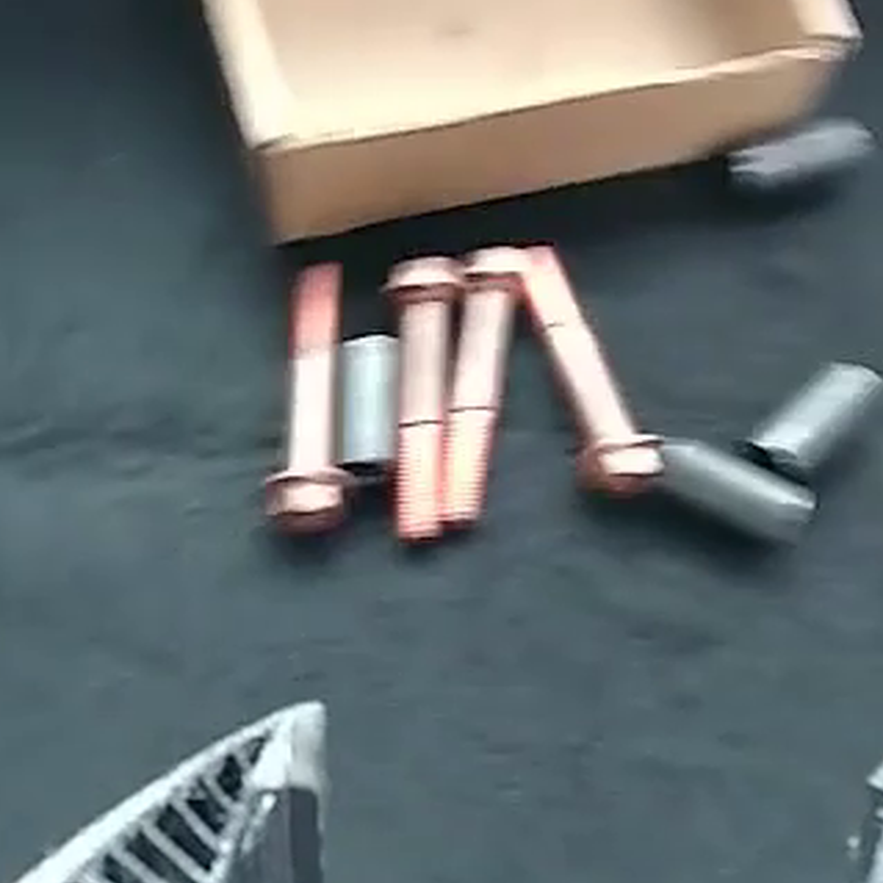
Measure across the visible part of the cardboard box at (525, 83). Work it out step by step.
Actual span ≈ 17.7 cm
Opposite edges: (228, 83), (826, 83)
Span in the image = 826 - 228 = 598 px
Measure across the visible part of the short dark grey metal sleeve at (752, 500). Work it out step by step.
Actual span ≈ 4.2 cm
Opposite edges: (663, 458), (804, 524)
Span in the image = √((804 - 663)² + (524 - 458)²) = 156 px
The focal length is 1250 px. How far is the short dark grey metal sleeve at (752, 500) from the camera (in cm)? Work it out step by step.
Depth = focal length × actual span / span in the image = 1250 × 4.2 / 156 = 33.7 cm
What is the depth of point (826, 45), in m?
0.364
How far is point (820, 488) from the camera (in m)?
0.347
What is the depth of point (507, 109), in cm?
35.4
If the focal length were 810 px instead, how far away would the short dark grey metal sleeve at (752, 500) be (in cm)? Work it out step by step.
Depth = focal length × actual span / span in the image = 810 × 4.2 / 156 = 21.8 cm
